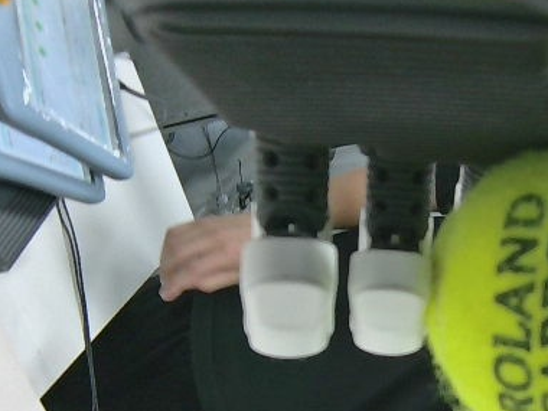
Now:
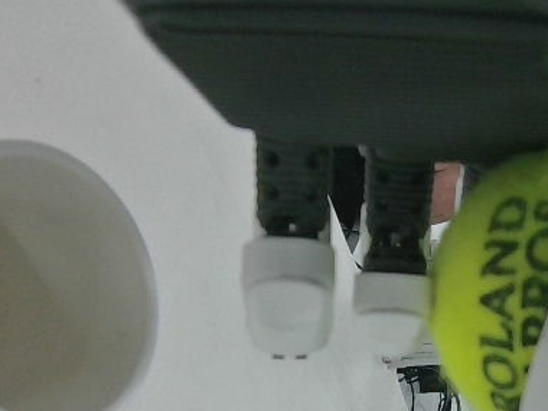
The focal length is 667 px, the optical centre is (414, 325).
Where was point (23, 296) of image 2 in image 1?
out of view
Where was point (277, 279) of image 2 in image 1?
moved
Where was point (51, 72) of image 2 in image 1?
out of view
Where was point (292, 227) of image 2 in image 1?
moved
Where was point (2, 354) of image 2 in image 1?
out of view
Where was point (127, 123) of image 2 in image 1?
out of view
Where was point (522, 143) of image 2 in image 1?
on the gripper
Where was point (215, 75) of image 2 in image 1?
on the gripper
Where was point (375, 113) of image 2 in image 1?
on the gripper
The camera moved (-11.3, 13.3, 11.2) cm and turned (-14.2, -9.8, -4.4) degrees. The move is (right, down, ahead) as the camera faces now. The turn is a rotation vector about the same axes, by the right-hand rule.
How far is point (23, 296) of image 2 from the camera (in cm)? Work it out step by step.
Match in image 1: out of view, so can't triangulate
Estimated depth ≈ 27.6 cm
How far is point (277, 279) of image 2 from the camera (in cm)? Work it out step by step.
Match in image 1: it moved, so can't triangulate
Estimated depth ≈ 13.0 cm
